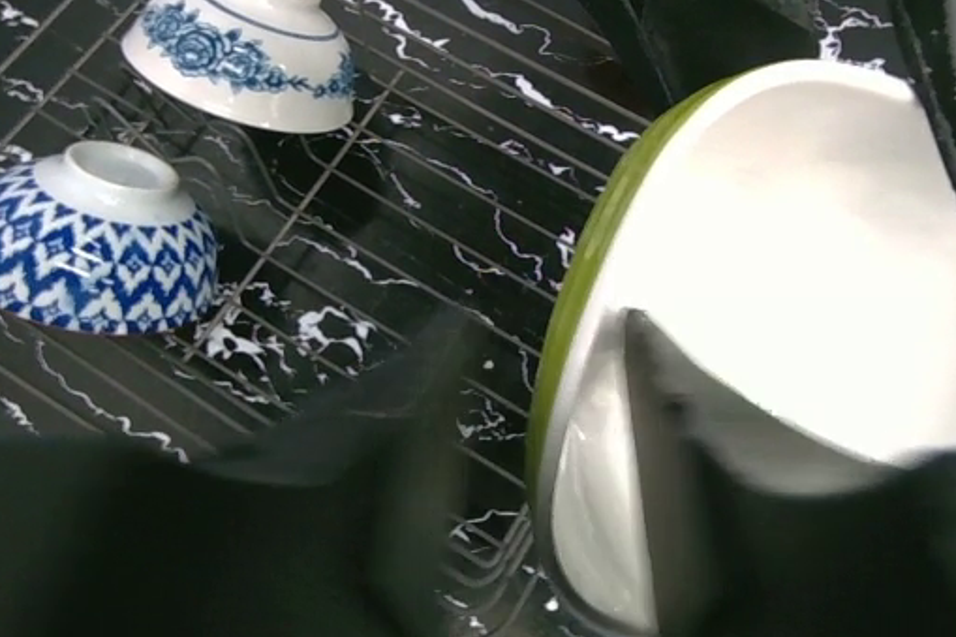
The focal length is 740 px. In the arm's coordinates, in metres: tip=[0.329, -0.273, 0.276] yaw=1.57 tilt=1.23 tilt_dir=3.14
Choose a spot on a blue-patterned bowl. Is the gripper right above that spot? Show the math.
Blue-patterned bowl: pixel (89, 239)
Spot straight below the gripper: (547, 323)
Error right in the picture ~ -0.200 m
Error up in the picture ~ 0.071 m
Picture right, in the arm's axes = (cos(yaw), sin(yaw)) = (cos(1.57), sin(1.57)) = (0.001, 1.000)
Picture up, in the arm's axes = (-sin(yaw), cos(yaw)) = (-1.000, 0.001)
Move = error right * picture right + error up * picture up = -0.200 * (0.001, 1.000) + 0.071 * (-1.000, 0.001) = (-0.071, -0.200) m
Target = tip + move = (0.329, -0.273) + (-0.071, -0.200) = (0.258, -0.473) m
Length of the move = sqrt((-0.071)**2 + (-0.200)**2) = 0.212 m
Lined up (within 0.02 m)? 0.212 >= 0.02, so no
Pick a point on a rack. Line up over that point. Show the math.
Rack: pixel (451, 198)
Spot straight below the gripper: (547, 323)
Error right in the picture ~ -0.058 m
Error up in the picture ~ 0.136 m
Picture right, in the arm's axes = (cos(yaw), sin(yaw)) = (cos(1.57), sin(1.57)) = (0.001, 1.000)
Picture up, in the arm's axes = (-sin(yaw), cos(yaw)) = (-1.000, 0.001)
Move = error right * picture right + error up * picture up = -0.058 * (0.001, 1.000) + 0.136 * (-1.000, 0.001) = (-0.136, -0.058) m
Target = tip + move = (0.329, -0.273) + (-0.136, -0.058) = (0.193, -0.331) m
Length of the move = sqrt((-0.136)**2 + (-0.058)**2) = 0.148 m
Lined up before the move (within 0.02 m)? 0.148 >= 0.02, so no
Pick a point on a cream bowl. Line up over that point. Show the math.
Cream bowl: pixel (239, 42)
Spot straight below the gripper: (547, 323)
Error right in the picture ~ -0.148 m
Error up in the picture ~ 0.168 m
Picture right, in the arm's axes = (cos(yaw), sin(yaw)) = (cos(1.57), sin(1.57)) = (0.001, 1.000)
Picture up, in the arm's axes = (-sin(yaw), cos(yaw)) = (-1.000, 0.001)
Move = error right * picture right + error up * picture up = -0.148 * (0.001, 1.000) + 0.168 * (-1.000, 0.001) = (-0.168, -0.148) m
Target = tip + move = (0.329, -0.273) + (-0.168, -0.148) = (0.161, -0.421) m
Length of the move = sqrt((-0.168)**2 + (-0.148)**2) = 0.224 m
Lined up before the move (within 0.02 m)? 0.224 >= 0.02, so no
